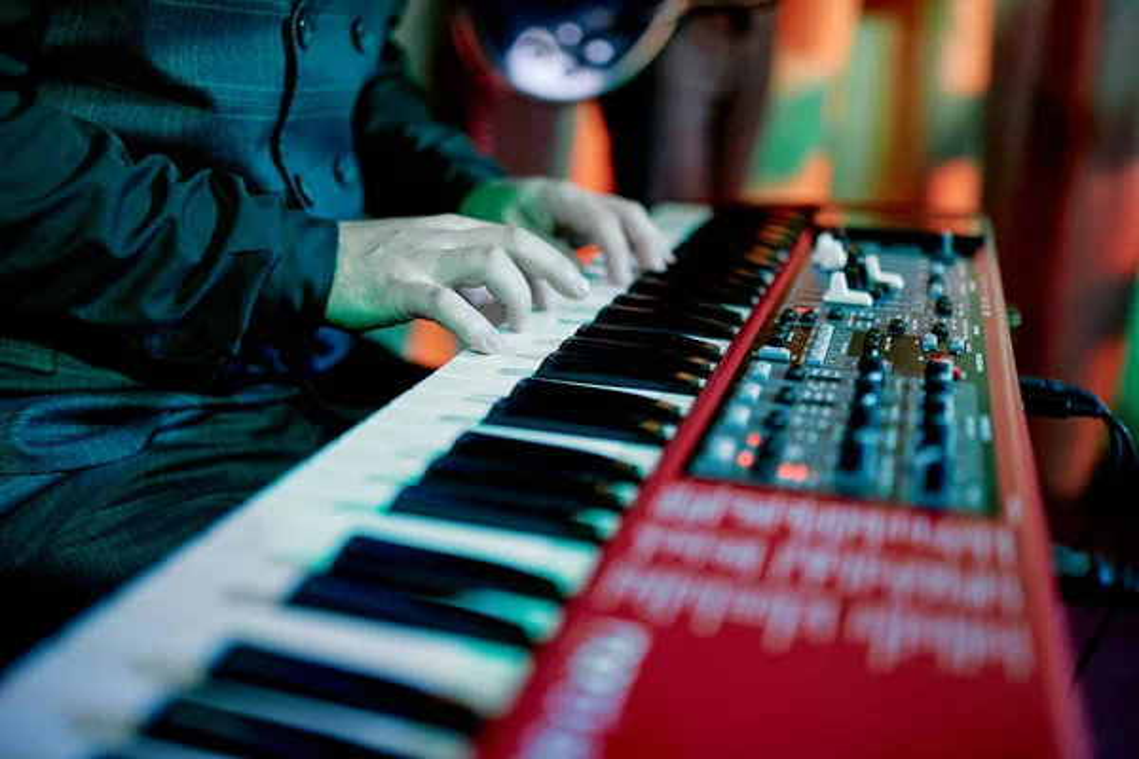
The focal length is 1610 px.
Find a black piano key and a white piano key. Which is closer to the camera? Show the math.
Black piano key: at (342, 687), depth ~ 51.7 cm
White piano key: at (426, 532), depth ~ 59.6 cm
Compare the depths: 51.7 < 59.6
Answer: black piano key
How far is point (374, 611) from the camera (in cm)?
55.0
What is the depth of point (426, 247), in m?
0.794
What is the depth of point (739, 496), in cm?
60.5
